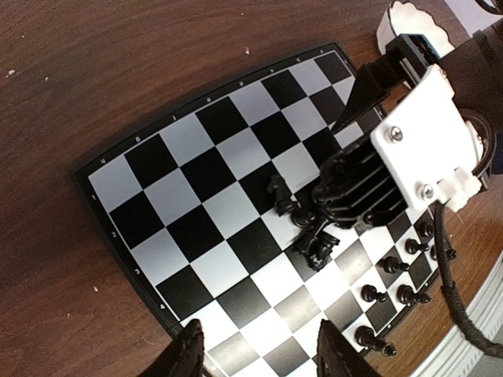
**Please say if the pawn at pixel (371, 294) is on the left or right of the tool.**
right

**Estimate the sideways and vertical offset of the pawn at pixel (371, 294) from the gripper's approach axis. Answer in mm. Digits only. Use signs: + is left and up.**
(-97, -78)

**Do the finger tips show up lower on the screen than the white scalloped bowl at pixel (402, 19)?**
Yes.

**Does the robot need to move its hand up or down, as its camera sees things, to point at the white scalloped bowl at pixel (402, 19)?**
up

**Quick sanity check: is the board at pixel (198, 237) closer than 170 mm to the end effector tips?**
Yes.

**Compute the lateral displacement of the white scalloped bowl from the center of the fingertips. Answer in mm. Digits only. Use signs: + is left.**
-191

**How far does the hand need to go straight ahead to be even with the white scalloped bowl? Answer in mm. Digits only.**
282

